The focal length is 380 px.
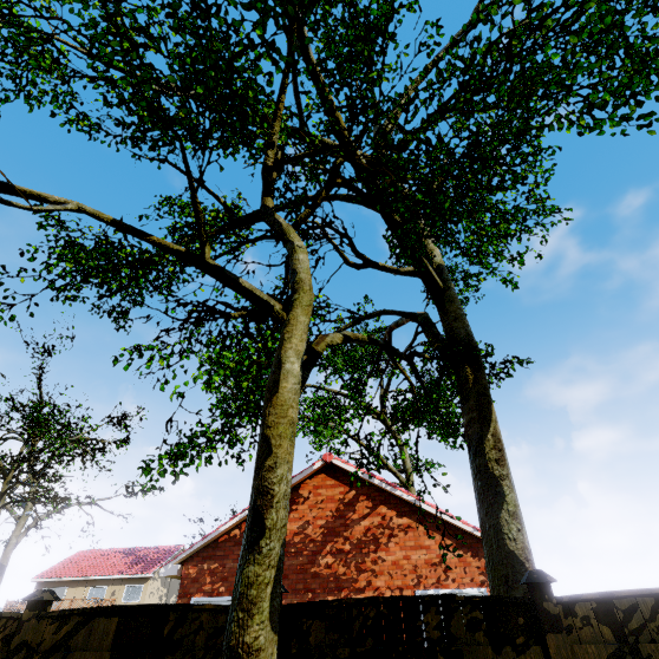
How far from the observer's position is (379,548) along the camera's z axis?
11940 mm

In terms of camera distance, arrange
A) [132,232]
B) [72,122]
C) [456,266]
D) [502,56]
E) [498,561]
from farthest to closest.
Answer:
[456,266]
[502,56]
[72,122]
[498,561]
[132,232]

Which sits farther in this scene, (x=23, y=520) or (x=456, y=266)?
(x=23, y=520)

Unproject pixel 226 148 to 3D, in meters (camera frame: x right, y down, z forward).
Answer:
(-1.53, -2.68, 5.59)

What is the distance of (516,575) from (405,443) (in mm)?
2993

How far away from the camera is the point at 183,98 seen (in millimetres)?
4671

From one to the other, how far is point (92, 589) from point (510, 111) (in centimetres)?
5238

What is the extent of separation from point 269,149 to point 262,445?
237 inches

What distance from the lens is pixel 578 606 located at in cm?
392

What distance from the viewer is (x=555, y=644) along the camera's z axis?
372cm

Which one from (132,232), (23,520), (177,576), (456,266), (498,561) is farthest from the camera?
(23,520)

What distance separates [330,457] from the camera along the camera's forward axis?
13.6 meters

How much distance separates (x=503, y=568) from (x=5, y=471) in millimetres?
40080

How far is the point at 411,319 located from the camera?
39.9ft

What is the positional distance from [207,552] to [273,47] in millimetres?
14160

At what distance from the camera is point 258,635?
9.62ft

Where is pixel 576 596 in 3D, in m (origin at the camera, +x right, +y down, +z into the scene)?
(2.59, 2.80, 3.94)

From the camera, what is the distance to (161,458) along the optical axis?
6.59 m

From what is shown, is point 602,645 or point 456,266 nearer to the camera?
point 602,645

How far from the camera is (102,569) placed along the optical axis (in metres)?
40.6

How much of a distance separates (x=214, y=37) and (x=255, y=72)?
220 inches

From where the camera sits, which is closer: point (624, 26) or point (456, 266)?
point (624, 26)

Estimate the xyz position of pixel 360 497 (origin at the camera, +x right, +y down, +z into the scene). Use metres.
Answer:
(1.08, 5.75, 12.94)
